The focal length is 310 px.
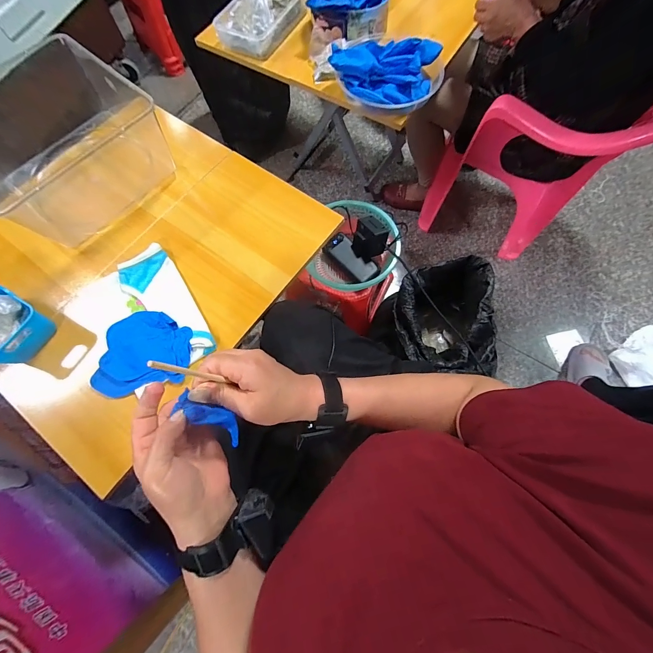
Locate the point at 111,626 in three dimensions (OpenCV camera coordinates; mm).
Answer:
(-327, 456, 491)

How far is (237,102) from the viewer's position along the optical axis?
107.0cm

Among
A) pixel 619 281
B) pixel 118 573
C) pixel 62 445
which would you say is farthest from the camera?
pixel 619 281

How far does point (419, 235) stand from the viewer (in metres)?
1.111

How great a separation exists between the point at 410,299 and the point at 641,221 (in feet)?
3.197

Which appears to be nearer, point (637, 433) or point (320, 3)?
point (637, 433)

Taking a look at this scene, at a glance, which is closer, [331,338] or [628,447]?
[628,447]

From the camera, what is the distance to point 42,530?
552 millimetres

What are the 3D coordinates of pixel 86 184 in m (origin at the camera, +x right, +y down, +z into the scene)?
(-0.476, -0.282, 0.627)

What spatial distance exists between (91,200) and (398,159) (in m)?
1.009

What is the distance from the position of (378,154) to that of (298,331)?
3.314ft

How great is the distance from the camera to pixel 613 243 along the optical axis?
1045mm

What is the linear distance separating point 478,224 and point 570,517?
3.664 feet

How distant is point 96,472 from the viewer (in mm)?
471

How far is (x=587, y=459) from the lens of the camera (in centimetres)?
18.8

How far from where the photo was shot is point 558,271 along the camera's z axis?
1.030m

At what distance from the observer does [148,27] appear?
120.2 centimetres

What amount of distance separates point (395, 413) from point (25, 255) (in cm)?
71.2

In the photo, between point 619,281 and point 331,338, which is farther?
point 619,281

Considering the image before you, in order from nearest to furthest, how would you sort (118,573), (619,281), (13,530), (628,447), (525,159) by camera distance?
(628,447)
(13,530)
(118,573)
(525,159)
(619,281)

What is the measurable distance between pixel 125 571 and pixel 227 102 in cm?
131.1

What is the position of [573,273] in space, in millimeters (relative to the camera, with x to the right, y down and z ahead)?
(821, -176, 1028)

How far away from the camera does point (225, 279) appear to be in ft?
1.849
